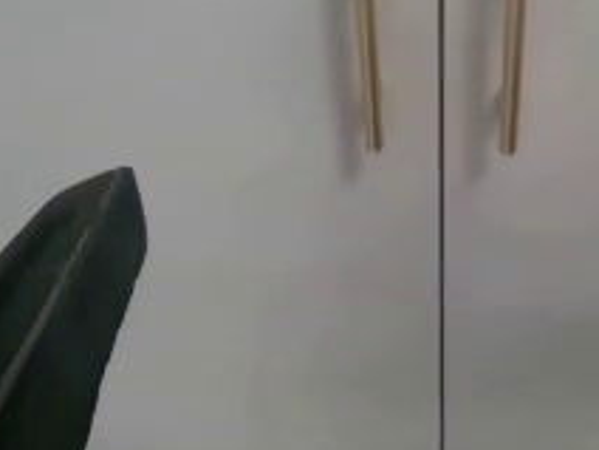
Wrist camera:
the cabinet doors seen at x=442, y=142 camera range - 595 millimetres
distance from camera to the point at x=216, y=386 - 791 millimetres
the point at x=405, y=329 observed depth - 721 millimetres
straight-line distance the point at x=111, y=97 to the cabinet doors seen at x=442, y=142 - 211 millimetres
